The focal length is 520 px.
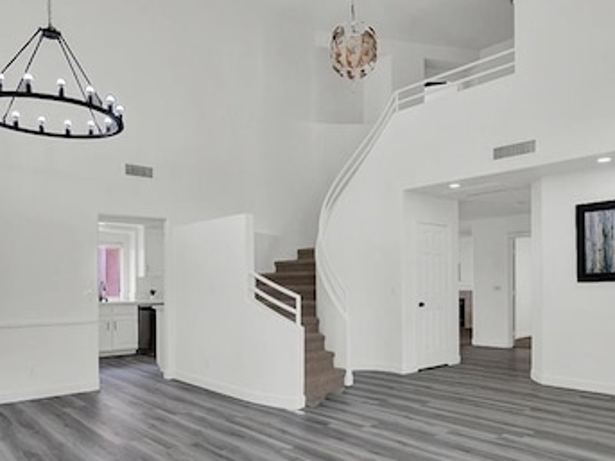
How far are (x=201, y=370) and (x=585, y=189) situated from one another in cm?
582

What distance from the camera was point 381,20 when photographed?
1018cm

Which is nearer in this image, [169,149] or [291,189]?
[169,149]

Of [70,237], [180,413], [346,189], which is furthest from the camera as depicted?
[346,189]

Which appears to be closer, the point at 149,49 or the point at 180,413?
the point at 180,413

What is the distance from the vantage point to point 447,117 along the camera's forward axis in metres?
7.41

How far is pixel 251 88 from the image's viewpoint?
373 inches

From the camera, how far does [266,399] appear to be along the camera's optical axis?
6.24 meters

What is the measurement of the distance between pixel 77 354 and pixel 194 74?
4.66 m

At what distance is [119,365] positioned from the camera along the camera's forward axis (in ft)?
31.1

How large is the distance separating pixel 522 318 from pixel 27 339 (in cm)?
1064

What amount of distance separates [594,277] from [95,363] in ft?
22.5

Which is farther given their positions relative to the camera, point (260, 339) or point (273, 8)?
point (273, 8)

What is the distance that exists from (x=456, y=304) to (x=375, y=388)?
2.56 metres

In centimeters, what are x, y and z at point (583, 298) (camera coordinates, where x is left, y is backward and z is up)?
(-366, -661, -90)

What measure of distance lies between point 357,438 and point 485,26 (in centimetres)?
891

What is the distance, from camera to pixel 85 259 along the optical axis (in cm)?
741

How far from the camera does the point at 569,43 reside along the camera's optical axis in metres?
6.10

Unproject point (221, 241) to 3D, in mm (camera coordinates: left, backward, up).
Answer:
(1124, -7007, -149)

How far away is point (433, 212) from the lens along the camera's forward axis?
846 cm

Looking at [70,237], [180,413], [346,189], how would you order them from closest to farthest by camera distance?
[180,413], [70,237], [346,189]

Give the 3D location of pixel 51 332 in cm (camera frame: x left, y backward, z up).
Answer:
(337, -708, -136)

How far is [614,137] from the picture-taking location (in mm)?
5639
